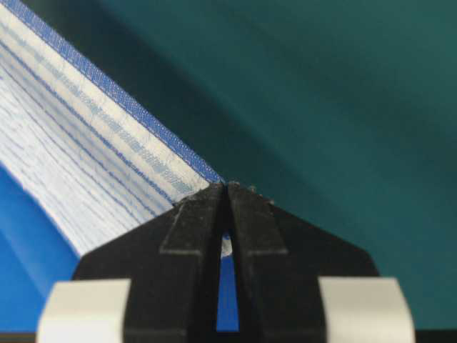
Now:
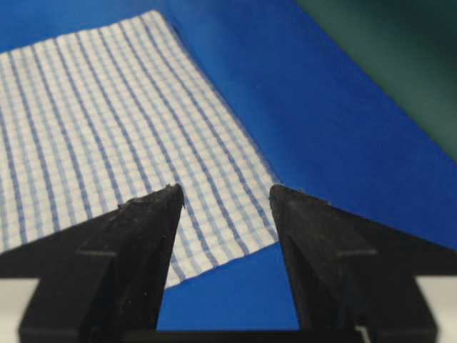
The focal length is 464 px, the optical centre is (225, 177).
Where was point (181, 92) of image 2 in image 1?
out of view
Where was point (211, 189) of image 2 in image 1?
out of view
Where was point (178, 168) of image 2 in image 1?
out of view
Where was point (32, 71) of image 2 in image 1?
out of view
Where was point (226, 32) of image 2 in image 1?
out of view
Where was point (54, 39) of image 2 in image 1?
out of view
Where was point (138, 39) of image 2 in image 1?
out of view
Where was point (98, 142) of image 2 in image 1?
out of view
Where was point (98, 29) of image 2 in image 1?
out of view
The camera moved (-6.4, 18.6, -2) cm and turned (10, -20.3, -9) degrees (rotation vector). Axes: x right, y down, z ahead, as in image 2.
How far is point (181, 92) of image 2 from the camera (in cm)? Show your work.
Match in image 1: out of view, so can't triangulate
Depth ≈ 48.5 cm
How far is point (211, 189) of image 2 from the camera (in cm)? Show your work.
Match in image 1: out of view, so can't triangulate
Depth ≈ 40.1 cm
